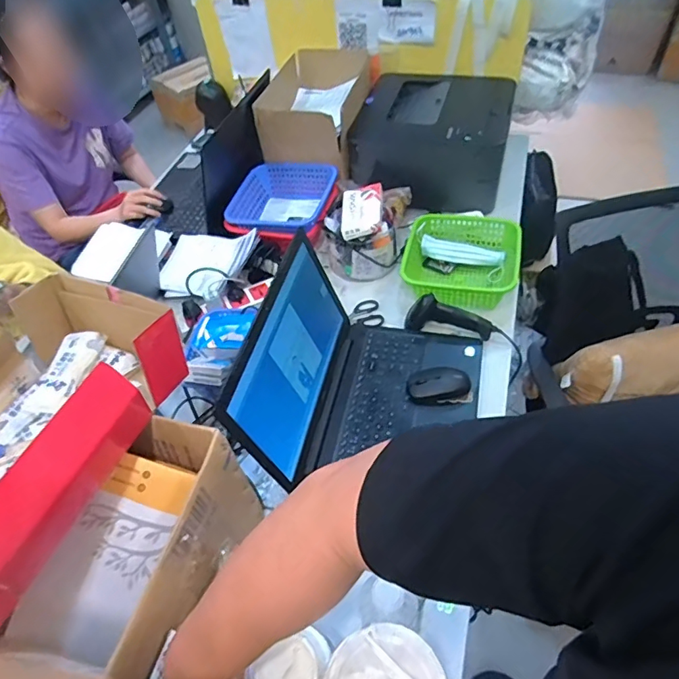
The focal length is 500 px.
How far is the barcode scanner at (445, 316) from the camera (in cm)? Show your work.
Edges: (405, 316), (494, 327)
Actual size ≈ 16.8 cm
Apparent size = √((494 - 405)² + (327 - 316)²) = 90 px
Distance from the camera = focal length · actual size / apparent size = 500 · 16.8 / 90 = 93.3 cm
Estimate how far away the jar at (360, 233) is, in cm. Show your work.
Edges: (367, 185), (367, 282)
Actual size ≈ 20.7 cm
Apparent size = 282 - 185 = 97 px
Distance from the camera = focal length · actual size / apparent size = 500 · 20.7 / 97 = 106.7 cm
